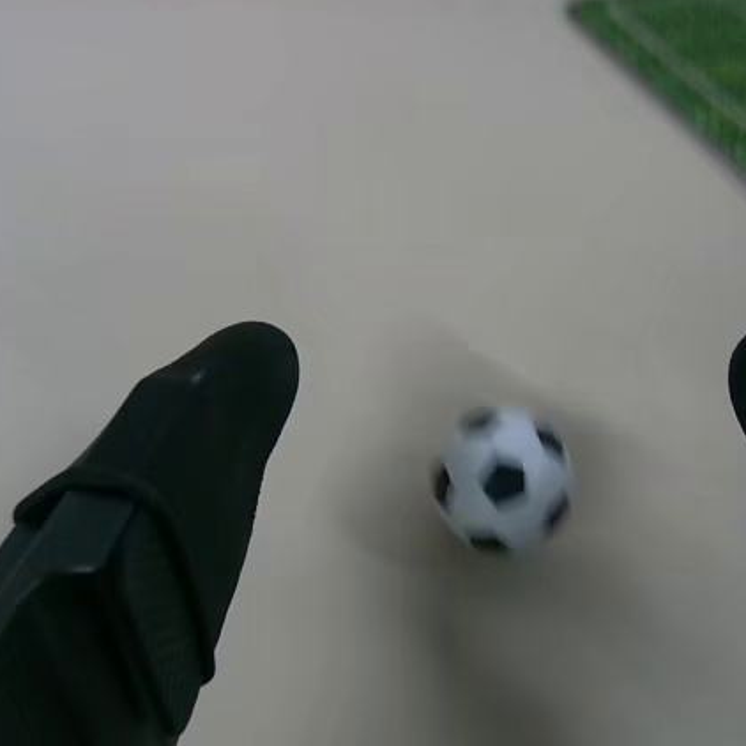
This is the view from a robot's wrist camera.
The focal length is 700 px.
The soccer ball located at (501, 472) sits 111 mm from the camera.
The real width of the soccer ball located at (501, 472) is roughly 23 mm.
